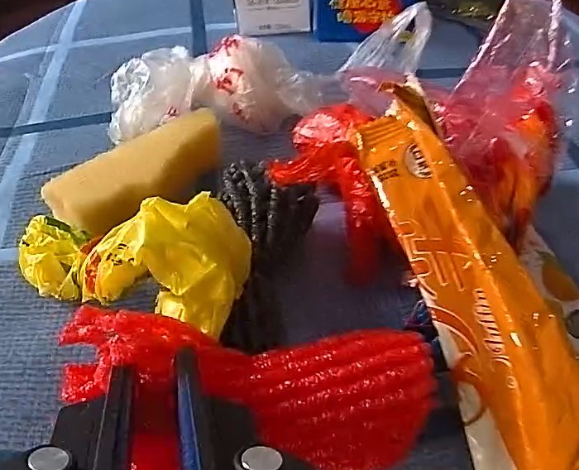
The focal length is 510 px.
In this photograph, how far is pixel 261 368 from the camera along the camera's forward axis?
0.130m

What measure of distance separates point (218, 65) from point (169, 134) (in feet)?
0.171

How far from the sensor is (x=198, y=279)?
5.66 inches

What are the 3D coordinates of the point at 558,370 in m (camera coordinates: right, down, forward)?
(0.082, 0.038, 0.133)

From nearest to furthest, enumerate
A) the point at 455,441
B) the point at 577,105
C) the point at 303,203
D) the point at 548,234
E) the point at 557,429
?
the point at 557,429 → the point at 455,441 → the point at 303,203 → the point at 548,234 → the point at 577,105

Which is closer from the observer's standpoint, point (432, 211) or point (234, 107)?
point (432, 211)

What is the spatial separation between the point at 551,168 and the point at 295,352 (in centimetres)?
12.6

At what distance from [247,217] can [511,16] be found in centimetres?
13.8

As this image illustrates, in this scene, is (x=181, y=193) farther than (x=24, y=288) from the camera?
Yes

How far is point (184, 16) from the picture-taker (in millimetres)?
382

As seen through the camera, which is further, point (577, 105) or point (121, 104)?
point (577, 105)

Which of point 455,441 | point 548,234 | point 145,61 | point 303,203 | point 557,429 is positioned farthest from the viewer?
point 145,61

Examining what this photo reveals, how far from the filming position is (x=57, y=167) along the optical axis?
256 mm

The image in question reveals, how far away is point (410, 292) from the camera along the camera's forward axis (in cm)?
20.3

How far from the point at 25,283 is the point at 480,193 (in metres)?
0.188

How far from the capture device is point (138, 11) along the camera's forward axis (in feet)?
1.272

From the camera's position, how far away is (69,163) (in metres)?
0.258

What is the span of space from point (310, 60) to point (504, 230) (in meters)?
0.203

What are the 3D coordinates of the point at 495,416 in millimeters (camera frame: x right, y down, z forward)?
(66, 53, 141)

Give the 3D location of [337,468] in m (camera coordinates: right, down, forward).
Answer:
(0.016, 0.062, 0.128)

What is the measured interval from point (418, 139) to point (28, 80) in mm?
285

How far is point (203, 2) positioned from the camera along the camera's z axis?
0.399 m

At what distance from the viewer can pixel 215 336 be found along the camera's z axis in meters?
0.147
